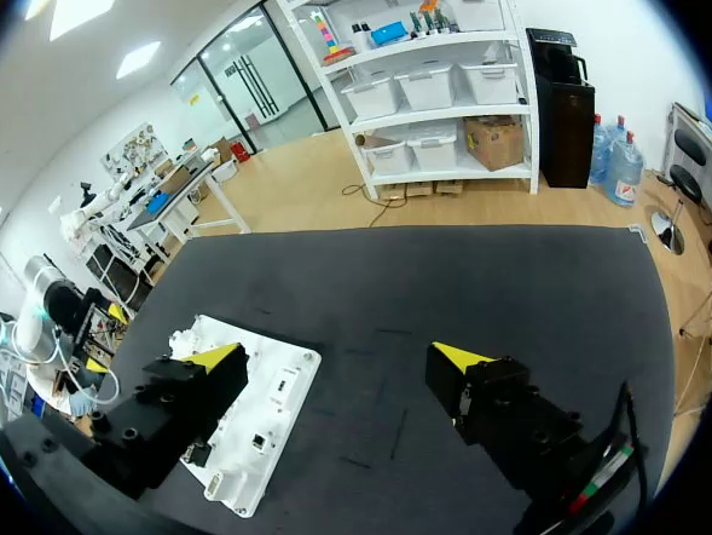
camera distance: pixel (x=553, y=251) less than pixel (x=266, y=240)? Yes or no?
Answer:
Yes
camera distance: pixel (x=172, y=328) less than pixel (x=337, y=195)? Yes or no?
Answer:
Yes
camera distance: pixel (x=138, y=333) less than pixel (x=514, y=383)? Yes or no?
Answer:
No
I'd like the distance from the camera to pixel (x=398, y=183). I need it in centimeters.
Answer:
Approximately 171.0 cm
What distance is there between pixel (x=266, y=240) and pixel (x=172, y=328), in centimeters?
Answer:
Approximately 30.6 cm
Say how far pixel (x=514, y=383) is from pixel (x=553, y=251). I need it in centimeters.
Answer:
Approximately 29.0 cm
